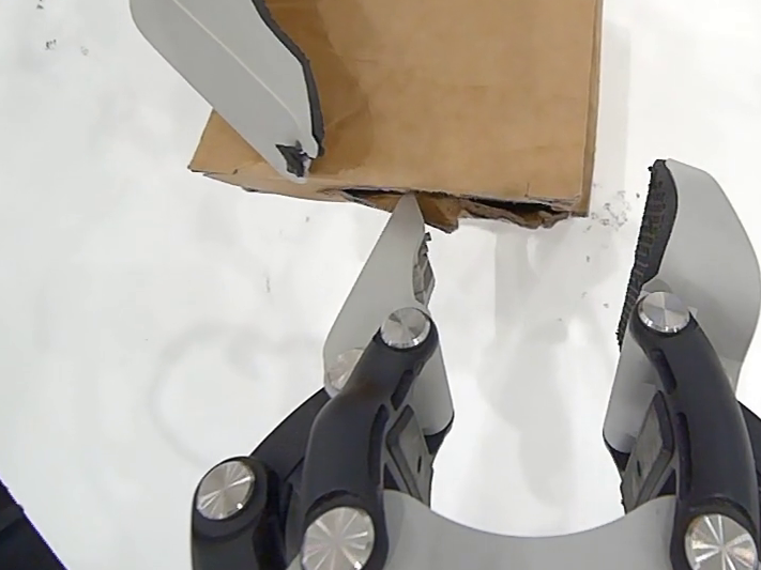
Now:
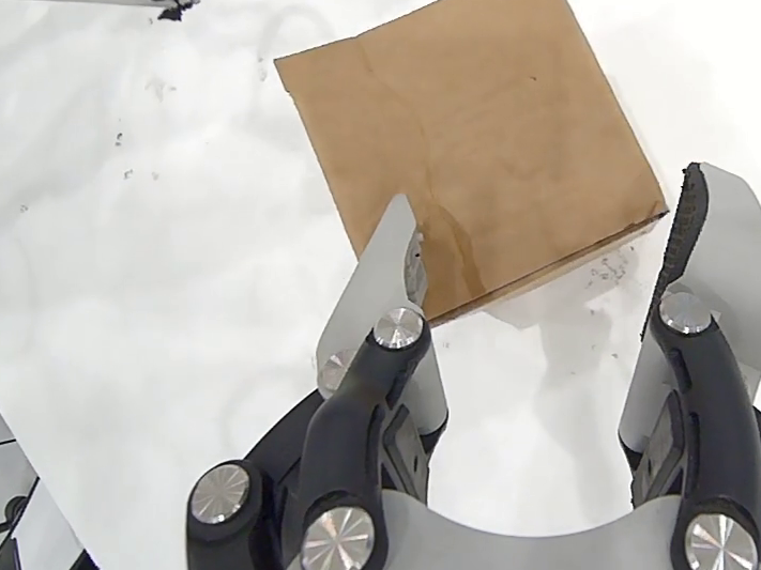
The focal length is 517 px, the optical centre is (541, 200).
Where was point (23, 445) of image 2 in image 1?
out of view
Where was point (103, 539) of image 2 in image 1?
[10, 459]
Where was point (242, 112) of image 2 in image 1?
out of view
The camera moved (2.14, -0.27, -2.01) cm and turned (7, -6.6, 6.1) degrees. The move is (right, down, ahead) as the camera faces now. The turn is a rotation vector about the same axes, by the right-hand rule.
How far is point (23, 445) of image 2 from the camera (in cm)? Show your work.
Match in image 1: out of view, so can't triangulate
Estimated depth ≈ 26.0 cm
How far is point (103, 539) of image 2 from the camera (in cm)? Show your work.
Match in image 1: (10, 459)
Lens distortion: too large to triangulate
Estimated depth ≈ 24.2 cm
